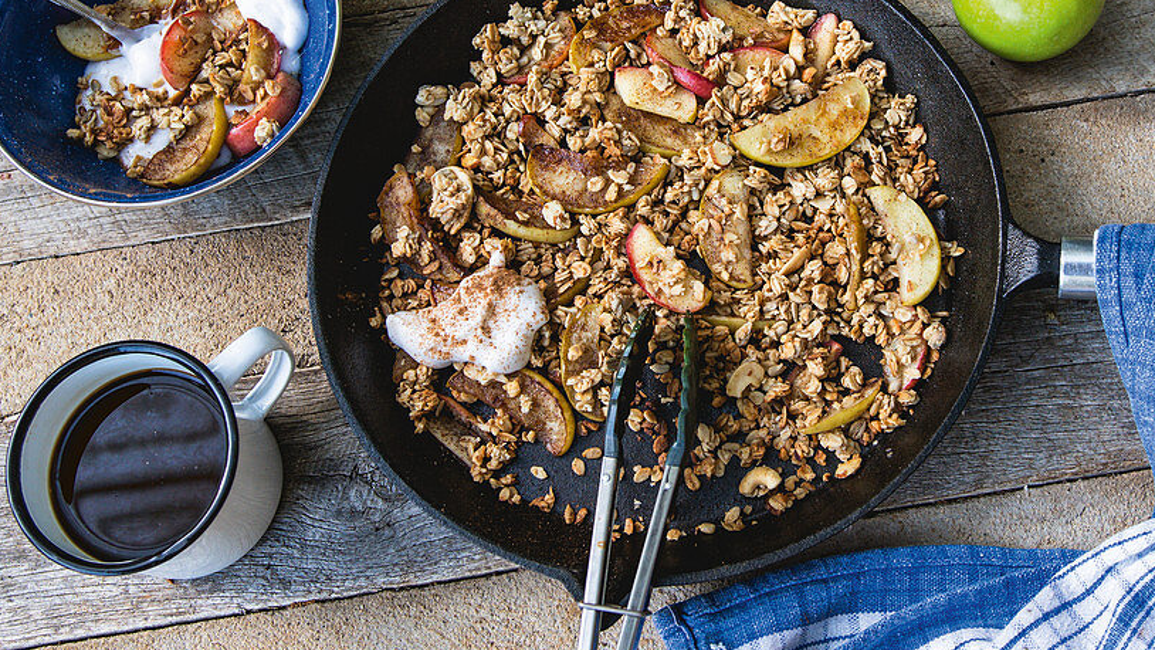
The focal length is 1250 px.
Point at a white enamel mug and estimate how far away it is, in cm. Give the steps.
Position in the image: (234, 477)
Edge pixels: (7, 486), (266, 430)
Size in the image = sqrt((266 - 7)^2 + (486 - 430)^2) = 265 px
True size ≈ 10.9 cm
Depth = focal length * true size / size in the image = 1250 * 10.9 / 265 = 51.4 cm
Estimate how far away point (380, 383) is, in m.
0.556
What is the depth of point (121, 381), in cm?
52.5
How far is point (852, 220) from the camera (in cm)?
54.6
